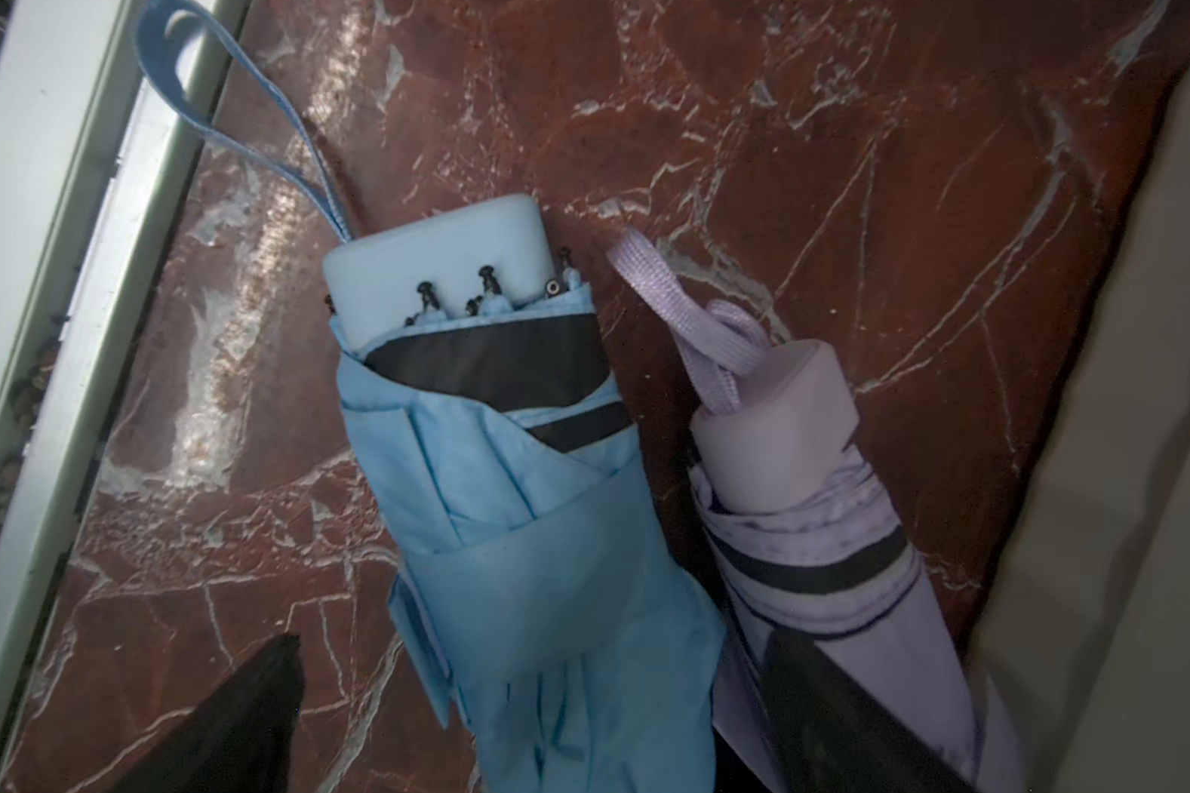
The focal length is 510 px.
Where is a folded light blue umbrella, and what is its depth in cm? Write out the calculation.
Pixel: (530, 550)
Edge pixels: (394, 580), (647, 481)
Apparent span = √((647 - 394)² + (580 - 481)²) = 272 px
Actual span ≈ 6.5 cm
Distance from the camera = focal length × actual span / apparent span = 510 × 6.5 / 272 = 12.2 cm
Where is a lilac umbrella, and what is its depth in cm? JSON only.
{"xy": [811, 535], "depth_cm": 12.2}
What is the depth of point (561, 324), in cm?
11.6
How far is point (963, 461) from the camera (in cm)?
18.0
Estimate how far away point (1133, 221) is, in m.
0.165
